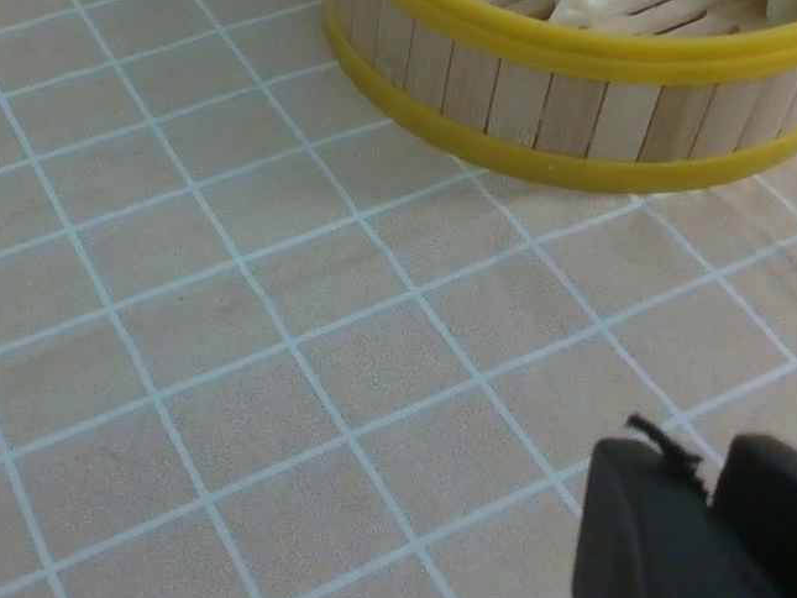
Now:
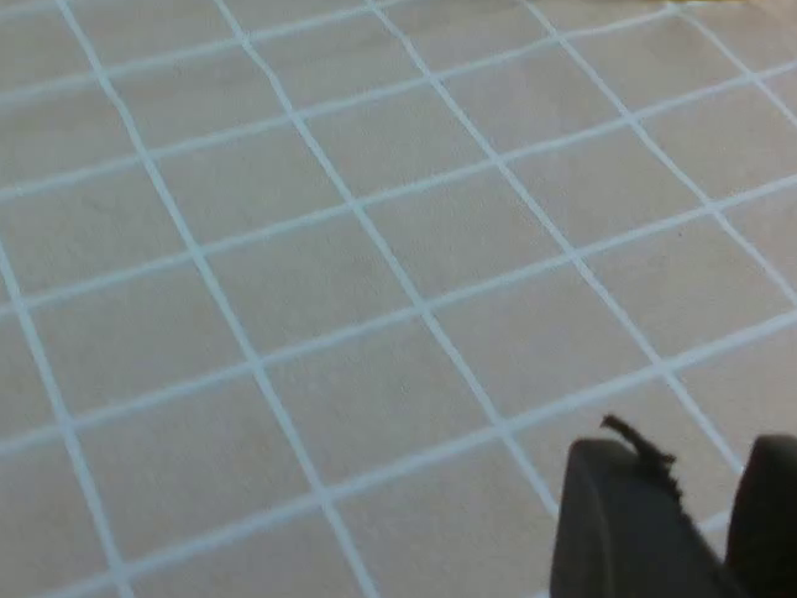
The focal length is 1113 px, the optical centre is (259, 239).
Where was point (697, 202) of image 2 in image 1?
[667, 411]
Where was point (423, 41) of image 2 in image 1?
[406, 252]
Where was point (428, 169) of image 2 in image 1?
[415, 392]
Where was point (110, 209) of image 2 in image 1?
[124, 453]
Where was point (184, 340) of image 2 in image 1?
[197, 590]
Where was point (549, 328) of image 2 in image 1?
[532, 556]
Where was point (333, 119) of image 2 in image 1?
[325, 342]
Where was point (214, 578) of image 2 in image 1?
out of view
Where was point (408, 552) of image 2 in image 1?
out of view
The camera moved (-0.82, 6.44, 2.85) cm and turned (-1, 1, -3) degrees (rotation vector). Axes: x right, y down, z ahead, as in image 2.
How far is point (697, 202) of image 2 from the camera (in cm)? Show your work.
Match in image 1: (667, 411)
Lens distortion: small
Corrected for the turn = (667, 411) rotated by (1, -1, 3) degrees = (635, 411)
Disparity in y = 411 - 202 = 209 px
Pixels from centre = 411 - 239 = 172 px
Depth = (focal length · move down - pixels from centre · move ahead) / disparity = (1113 · 6.44 - 172 · 2.85) / 209 = (7167.72 - 490.2) / 209 = 6677.52 / 209 = 31.9 cm
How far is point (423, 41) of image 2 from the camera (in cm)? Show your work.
Match in image 1: (406, 252)
Lens distortion: small
Corrected for the turn = (406, 252) rotated by (1, -1, 3) degrees = (386, 240)
Disparity in y = 240 - 41 = 199 px
Pixels from centre = 240 - 239 = 1 px
Depth = (focal length · move down - pixels from centre · move ahead) / disparity = (1113 · 6.44 - 1 · 2.85) / 199 = (7167.72 - 2.85) / 199 = 7164.87 / 199 = 36.0 cm
